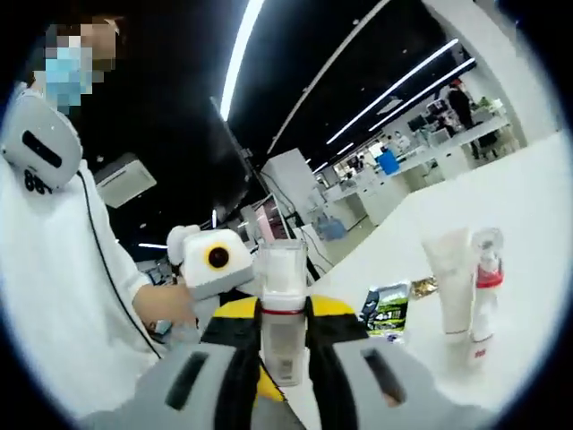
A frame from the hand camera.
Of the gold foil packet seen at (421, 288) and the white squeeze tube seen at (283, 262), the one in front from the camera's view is the white squeeze tube.
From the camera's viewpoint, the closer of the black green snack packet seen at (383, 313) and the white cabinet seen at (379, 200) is the black green snack packet.
